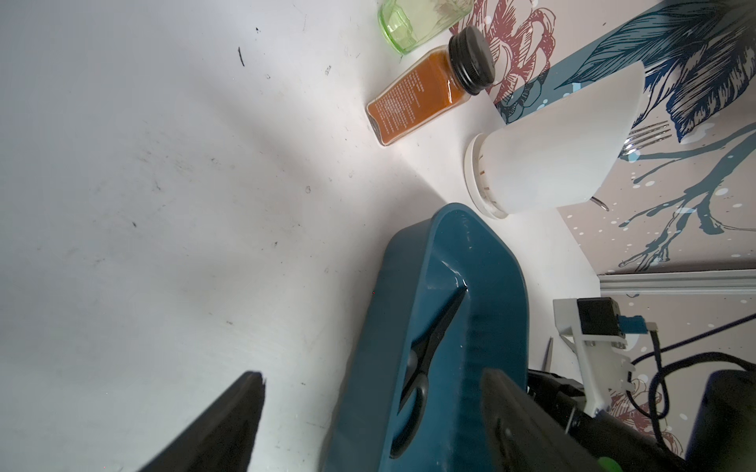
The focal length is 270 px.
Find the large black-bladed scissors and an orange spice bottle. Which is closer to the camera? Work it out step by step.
Large black-bladed scissors: pixel (423, 348), depth ≈ 24.4 cm
Orange spice bottle: pixel (453, 72), depth ≈ 19.5 cm
Depths: 19.5 < 24.4
Closer: orange spice bottle
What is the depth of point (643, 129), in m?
0.488
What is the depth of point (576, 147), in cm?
26.3
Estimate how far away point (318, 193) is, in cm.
21.2
